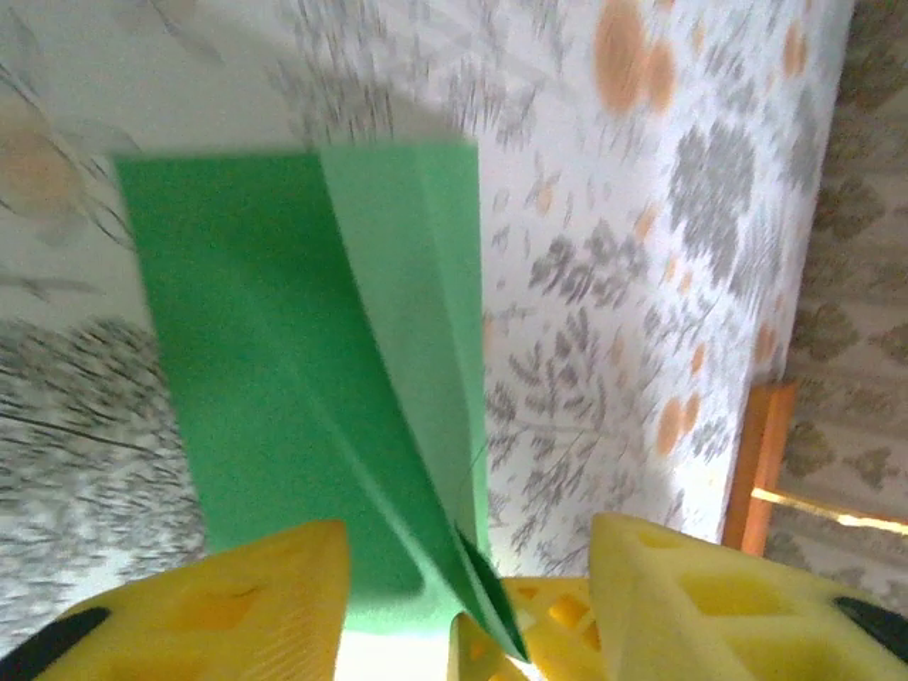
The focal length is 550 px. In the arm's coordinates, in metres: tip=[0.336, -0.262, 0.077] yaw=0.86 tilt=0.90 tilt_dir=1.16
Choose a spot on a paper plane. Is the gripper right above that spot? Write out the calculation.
Paper plane: pixel (314, 385)
Where the gripper would land: (272, 453)
Gap right in the image ≈ 0.012 m
Gap up in the image ≈ 0.014 m
Image right, in the arm's axes = (cos(yaw), sin(yaw)) = (cos(0.86), sin(0.86)) = (0.652, 0.758)
Image up, in the arm's axes = (-sin(yaw), cos(yaw)) = (-0.758, 0.652)
Move = gap right × image right + gap up × image up = 0.012 × (0.652, 0.758) + 0.014 × (-0.758, 0.652) = (-0.003, 0.018) m
New position = tip + move = (0.336, -0.262) + (-0.003, 0.018) = (0.333, -0.244) m
Length of the move = √((-0.003)² + 0.018²) = 0.018 m
Lined up (within 0.02 m)? 0.018 < 0.02, so yes
